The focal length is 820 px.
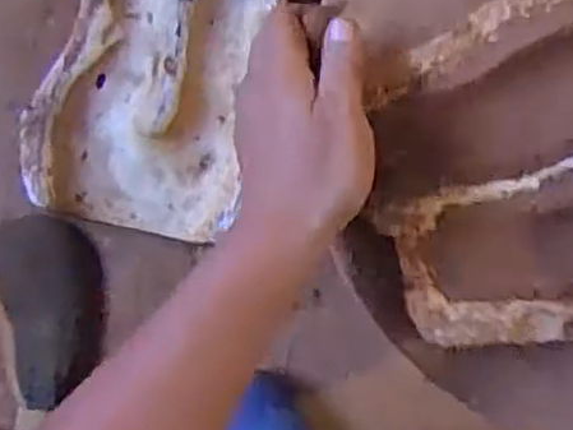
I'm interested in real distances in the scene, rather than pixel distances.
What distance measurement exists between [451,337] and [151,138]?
16.09 inches

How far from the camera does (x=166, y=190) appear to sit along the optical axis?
2.519 feet

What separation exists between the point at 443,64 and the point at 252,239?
152mm

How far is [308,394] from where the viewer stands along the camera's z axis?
75.7cm

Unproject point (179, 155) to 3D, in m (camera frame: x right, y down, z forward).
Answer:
(-0.100, -0.058, 0.765)

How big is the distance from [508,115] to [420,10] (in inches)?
3.79

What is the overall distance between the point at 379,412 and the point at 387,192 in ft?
1.194

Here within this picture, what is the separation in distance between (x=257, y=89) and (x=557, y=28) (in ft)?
0.551

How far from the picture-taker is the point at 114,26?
76.7cm

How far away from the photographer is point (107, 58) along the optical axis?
76.5 cm

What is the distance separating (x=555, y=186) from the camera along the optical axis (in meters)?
0.445

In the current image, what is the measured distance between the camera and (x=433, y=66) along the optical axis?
45.0 cm

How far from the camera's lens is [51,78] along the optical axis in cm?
74.7

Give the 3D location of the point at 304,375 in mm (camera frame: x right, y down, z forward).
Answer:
(16, 143, 759)

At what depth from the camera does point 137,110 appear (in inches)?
30.36

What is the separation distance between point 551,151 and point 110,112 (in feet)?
1.476

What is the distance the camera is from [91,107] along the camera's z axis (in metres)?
0.761

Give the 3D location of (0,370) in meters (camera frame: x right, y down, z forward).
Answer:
(-0.267, 0.142, 0.783)
